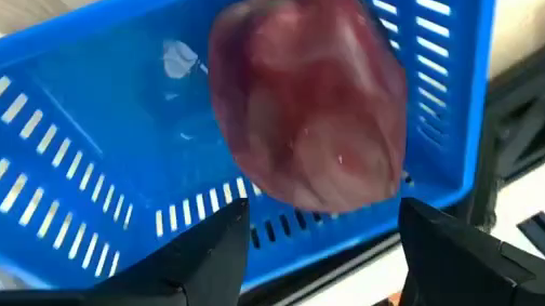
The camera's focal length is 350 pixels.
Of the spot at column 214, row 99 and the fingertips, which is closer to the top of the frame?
The spot at column 214, row 99
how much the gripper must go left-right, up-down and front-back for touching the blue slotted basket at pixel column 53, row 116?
Left by 108 mm, then up by 24 mm, then forward by 37 mm
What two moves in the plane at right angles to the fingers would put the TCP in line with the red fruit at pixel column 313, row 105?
Left by 7 mm, then up by 34 mm
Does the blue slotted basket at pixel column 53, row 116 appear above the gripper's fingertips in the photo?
Yes
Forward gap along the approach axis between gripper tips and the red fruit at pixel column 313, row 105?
About 8 mm
